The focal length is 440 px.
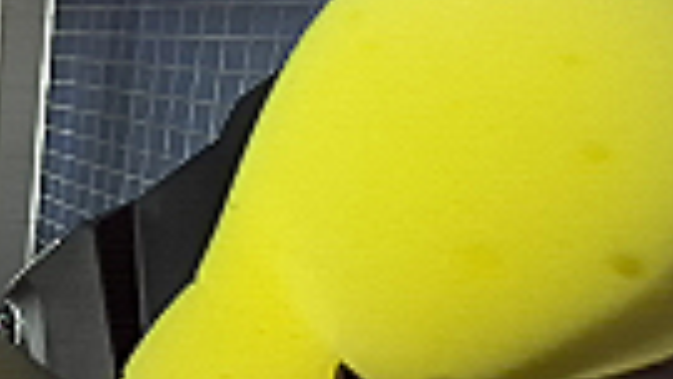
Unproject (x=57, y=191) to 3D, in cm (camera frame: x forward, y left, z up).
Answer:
(90.2, 60.8, -0.6)

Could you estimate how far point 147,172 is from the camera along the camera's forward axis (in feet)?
2.485

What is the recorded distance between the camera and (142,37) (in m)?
0.746

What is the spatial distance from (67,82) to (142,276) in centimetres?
64.6

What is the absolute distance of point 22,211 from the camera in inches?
36.27

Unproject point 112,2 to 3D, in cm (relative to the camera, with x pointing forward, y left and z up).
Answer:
(78.3, 42.5, 35.5)

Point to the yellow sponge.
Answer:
(481, 167)

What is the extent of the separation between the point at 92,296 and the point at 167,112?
40.0 centimetres

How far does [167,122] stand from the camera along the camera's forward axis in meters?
0.727

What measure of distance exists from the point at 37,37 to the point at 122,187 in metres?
0.408

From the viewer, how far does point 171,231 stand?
1.377 ft

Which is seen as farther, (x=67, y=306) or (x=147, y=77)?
(x=147, y=77)

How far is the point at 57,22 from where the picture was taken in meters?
0.876

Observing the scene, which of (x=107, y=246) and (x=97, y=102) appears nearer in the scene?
(x=107, y=246)

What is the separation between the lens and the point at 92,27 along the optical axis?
0.817m

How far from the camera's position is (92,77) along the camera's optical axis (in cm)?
82.4

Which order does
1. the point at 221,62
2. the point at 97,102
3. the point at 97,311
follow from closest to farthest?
the point at 97,311
the point at 221,62
the point at 97,102

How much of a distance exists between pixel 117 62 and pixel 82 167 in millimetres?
232
